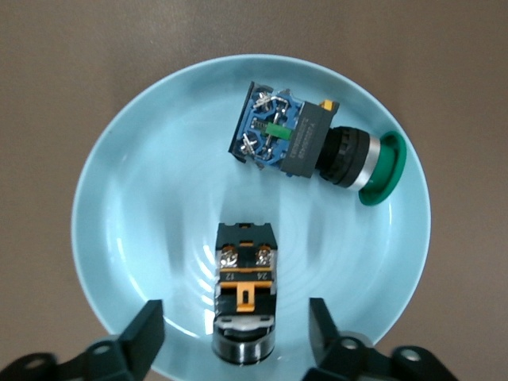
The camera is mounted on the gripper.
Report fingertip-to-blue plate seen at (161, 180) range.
about 3.2 inches

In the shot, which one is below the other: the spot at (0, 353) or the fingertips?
the spot at (0, 353)

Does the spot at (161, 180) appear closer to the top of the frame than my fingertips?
yes

